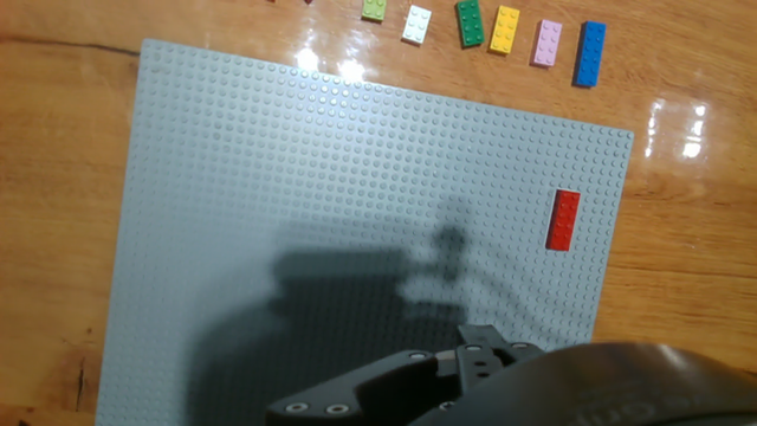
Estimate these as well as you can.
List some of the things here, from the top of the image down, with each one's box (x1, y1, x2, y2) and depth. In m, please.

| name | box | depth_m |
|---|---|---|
| yellow lego brick | [490, 6, 519, 53] | 0.407 |
| white lego brick | [402, 6, 432, 45] | 0.398 |
| pink lego brick | [531, 20, 562, 67] | 0.409 |
| blue lego brick | [574, 21, 607, 88] | 0.414 |
| gray lego baseplate | [97, 40, 633, 426] | 0.409 |
| red lego brick | [546, 189, 581, 251] | 0.426 |

